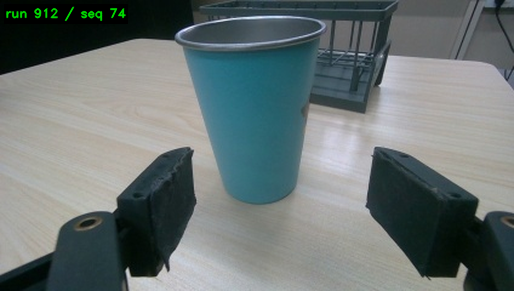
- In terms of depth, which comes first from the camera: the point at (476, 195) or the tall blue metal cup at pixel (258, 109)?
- the tall blue metal cup at pixel (258, 109)
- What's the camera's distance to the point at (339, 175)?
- 210 millimeters
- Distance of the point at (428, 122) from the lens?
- 272 millimeters
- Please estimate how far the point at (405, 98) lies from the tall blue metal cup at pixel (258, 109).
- 262 millimeters
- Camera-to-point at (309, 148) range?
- 243 millimeters
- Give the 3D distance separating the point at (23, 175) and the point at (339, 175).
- 274 millimeters
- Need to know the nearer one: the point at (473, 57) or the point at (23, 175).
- the point at (23, 175)
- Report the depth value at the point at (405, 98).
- 323 millimeters
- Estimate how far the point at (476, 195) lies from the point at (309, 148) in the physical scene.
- 125 millimeters
